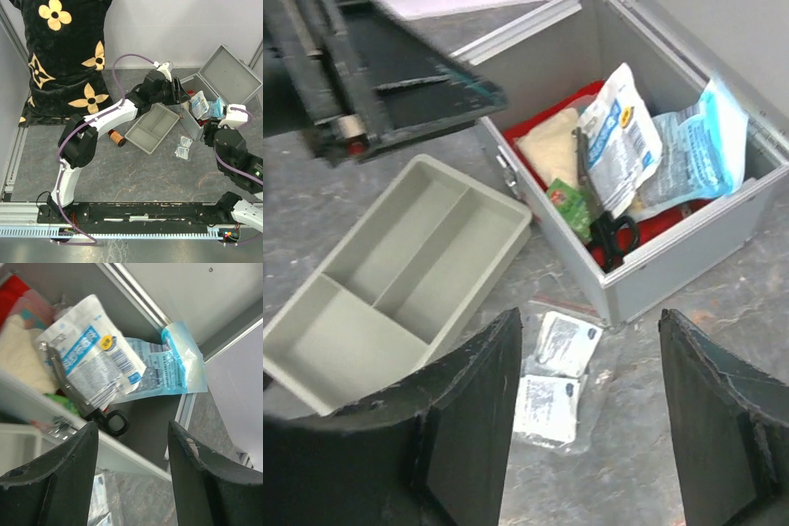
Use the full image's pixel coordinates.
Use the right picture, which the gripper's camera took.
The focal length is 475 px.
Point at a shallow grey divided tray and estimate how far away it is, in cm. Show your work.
Pixel: (396, 285)
Edge pixels: (301, 402), (489, 187)
Span in pixels = √((489 − 301)² + (402 − 187)²) = 286 px
Actual span ≈ 23.6 cm
Distance from the camera = focal length × actual span ÷ span in pixels = 475 × 23.6 ÷ 286 = 39.2 cm
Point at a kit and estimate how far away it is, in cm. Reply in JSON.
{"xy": [703, 247], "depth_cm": 36.2}
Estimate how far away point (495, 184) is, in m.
0.486
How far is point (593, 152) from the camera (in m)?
0.430
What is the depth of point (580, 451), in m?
0.370
